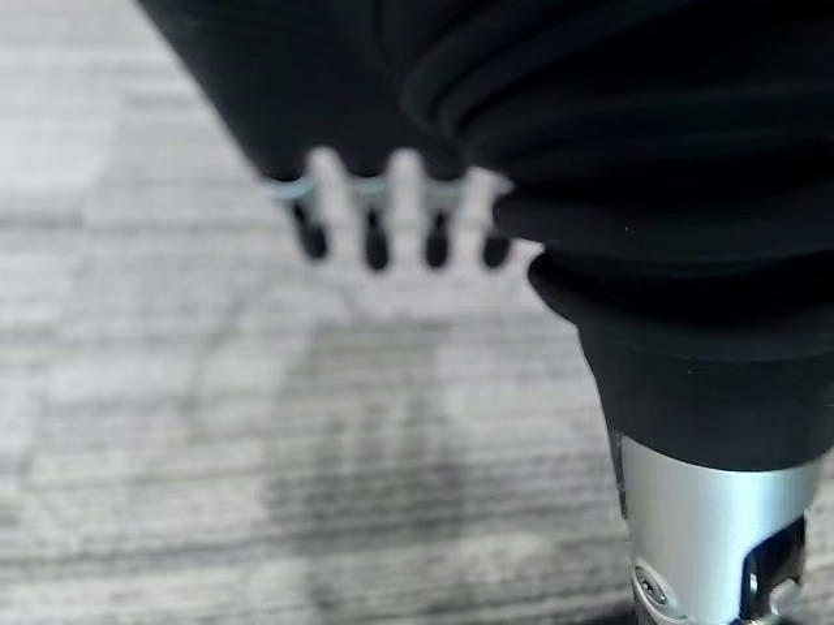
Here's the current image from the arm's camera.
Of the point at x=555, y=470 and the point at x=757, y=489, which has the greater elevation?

the point at x=757, y=489

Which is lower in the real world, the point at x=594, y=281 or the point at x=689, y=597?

the point at x=689, y=597

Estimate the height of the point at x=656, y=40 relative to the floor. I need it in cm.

21.5 centimetres

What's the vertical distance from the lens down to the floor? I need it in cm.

24.2 centimetres

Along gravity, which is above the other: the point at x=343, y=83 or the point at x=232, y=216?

the point at x=343, y=83

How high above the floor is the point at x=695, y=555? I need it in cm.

14.9 centimetres

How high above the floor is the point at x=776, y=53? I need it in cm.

21.9 centimetres

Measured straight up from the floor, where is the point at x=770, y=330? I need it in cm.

19.7 centimetres

